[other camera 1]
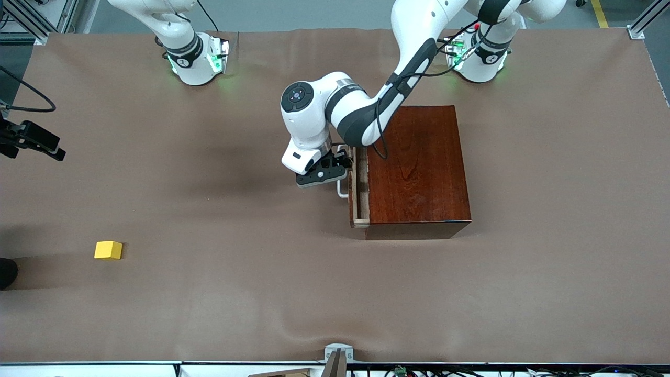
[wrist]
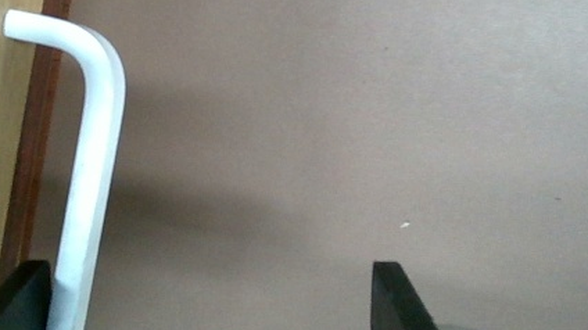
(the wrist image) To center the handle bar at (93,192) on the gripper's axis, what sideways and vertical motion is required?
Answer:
2.9 centimeters left and 3.7 centimeters up
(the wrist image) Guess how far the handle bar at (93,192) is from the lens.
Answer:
13.9 centimeters
